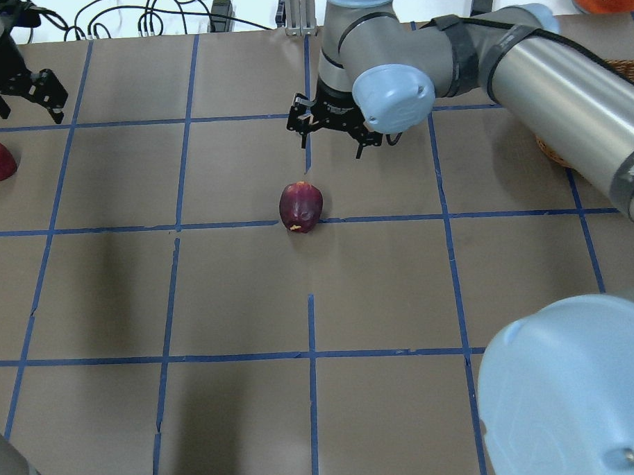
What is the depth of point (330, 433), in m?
0.735
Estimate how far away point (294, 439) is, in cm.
73.3
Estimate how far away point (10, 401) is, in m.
0.783
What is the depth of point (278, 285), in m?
0.836
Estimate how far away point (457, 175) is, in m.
0.906
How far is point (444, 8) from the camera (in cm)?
118.5
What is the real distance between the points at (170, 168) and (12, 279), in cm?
34.4
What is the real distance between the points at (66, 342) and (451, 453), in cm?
63.8
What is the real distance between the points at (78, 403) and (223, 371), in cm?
23.7
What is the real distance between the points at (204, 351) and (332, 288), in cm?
23.7
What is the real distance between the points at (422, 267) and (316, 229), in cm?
19.5
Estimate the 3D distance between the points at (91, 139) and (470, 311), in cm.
79.8
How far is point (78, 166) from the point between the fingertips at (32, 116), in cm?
15.9
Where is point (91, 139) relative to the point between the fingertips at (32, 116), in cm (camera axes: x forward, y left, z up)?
17.7, -2.2, -0.5
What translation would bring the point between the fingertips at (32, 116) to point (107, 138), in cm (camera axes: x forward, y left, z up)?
17.5, -5.7, -0.4
